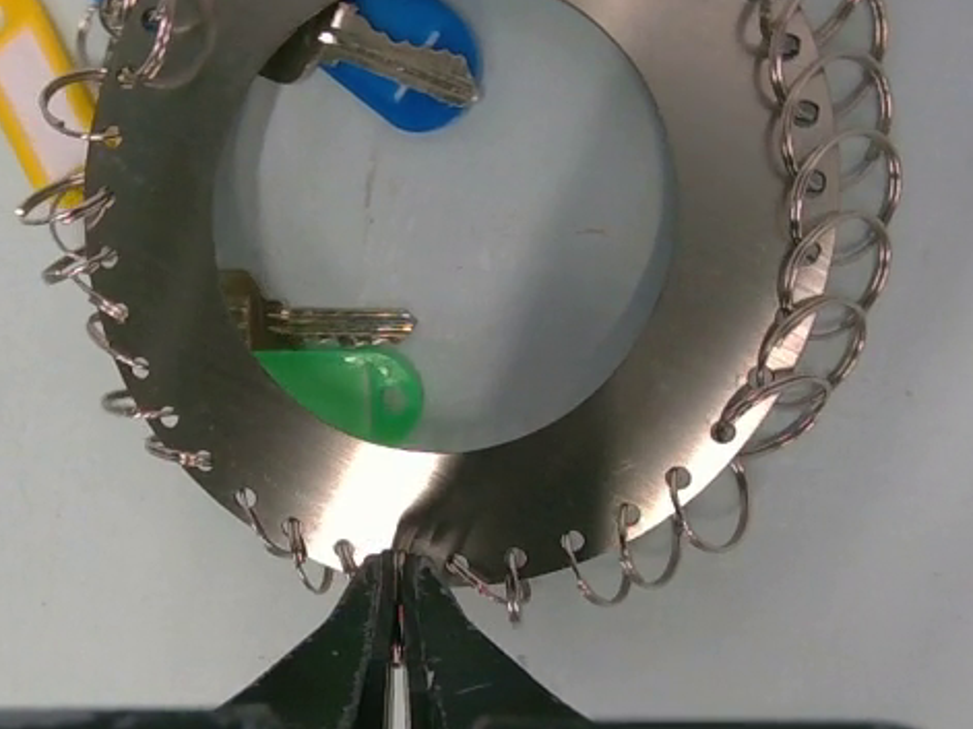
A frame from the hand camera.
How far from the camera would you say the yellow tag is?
17.8 centimetres
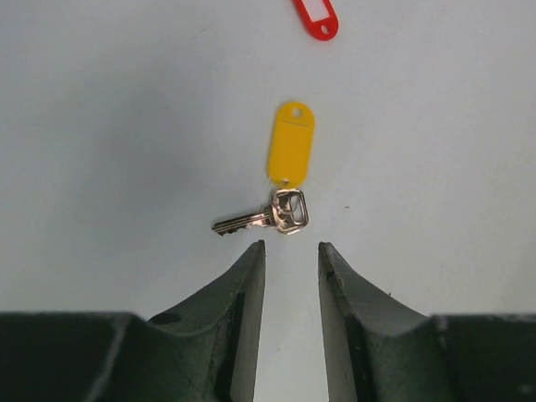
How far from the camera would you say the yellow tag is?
20.4 centimetres
